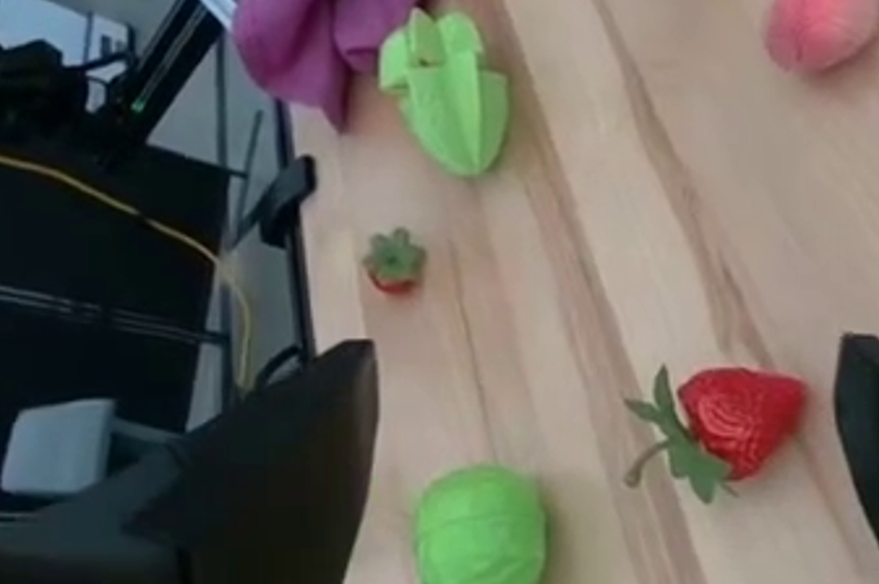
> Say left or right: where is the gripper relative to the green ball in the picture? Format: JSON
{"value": "right"}
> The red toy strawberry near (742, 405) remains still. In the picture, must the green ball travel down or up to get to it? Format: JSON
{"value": "up"}
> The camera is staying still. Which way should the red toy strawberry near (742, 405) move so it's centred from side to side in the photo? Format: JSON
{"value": "left"}
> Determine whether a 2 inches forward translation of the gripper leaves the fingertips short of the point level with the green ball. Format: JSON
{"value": true}
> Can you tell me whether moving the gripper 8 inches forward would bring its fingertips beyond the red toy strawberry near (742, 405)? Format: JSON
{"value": true}
